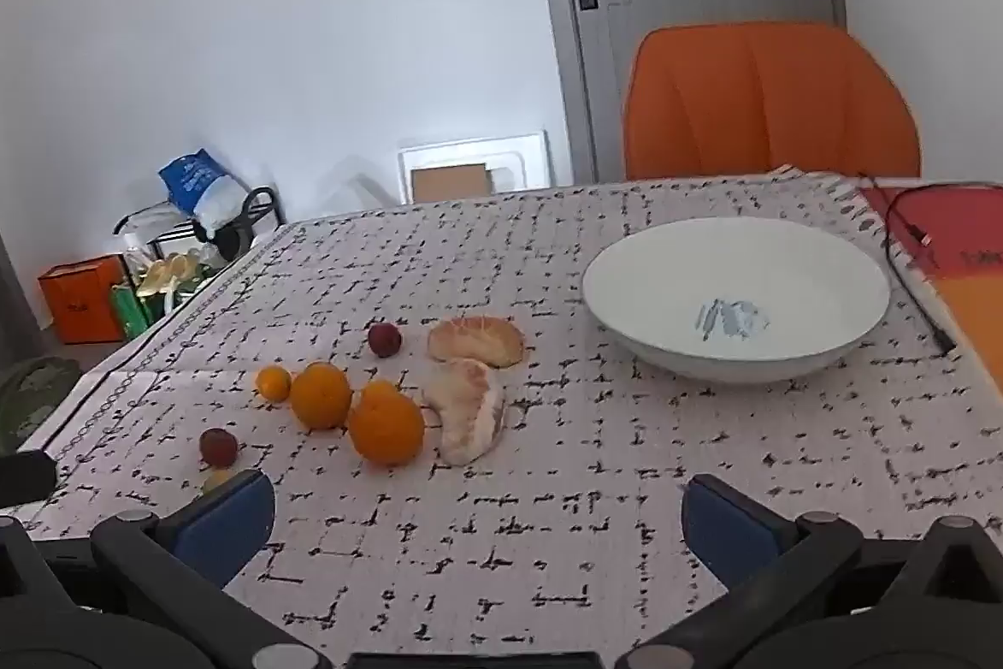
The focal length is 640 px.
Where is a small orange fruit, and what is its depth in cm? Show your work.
Location: (321, 394)
Opposite edges: (313, 363), (326, 428)
Size in pixels = √((326 - 313)² + (428 - 363)²) = 66 px
Physical size ≈ 4.1 cm
Depth = focal length × physical size / size in pixels = 640 × 4.1 / 66 = 39.8 cm
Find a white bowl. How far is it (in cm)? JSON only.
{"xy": [744, 302], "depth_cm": 42.5}
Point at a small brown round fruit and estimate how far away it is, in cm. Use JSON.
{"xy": [382, 336], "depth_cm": 45.2}
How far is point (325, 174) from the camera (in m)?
2.11
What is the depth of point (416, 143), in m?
1.99
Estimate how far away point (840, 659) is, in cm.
5.0
